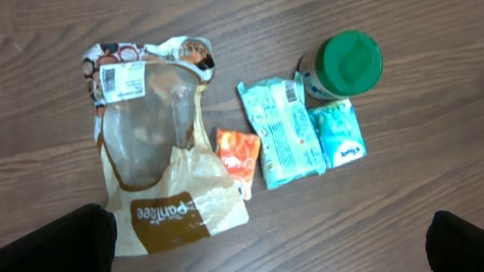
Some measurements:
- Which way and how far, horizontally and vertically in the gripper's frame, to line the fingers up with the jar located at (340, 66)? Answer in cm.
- right by 7.3 cm, down by 3.6 cm
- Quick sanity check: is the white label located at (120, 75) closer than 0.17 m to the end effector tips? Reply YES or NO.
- NO
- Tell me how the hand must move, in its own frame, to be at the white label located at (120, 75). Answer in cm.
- left by 15.0 cm, down by 4.6 cm, forward by 24.5 cm
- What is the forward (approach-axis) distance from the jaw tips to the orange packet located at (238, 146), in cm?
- 23.7 cm
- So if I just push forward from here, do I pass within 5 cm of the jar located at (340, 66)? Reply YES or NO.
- NO
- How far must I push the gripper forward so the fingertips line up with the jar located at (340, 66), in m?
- 0.245 m
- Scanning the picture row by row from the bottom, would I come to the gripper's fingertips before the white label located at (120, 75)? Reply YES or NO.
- YES
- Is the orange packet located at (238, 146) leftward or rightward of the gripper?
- left
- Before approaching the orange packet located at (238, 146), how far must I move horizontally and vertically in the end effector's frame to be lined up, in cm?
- left by 3.2 cm, down by 12.5 cm
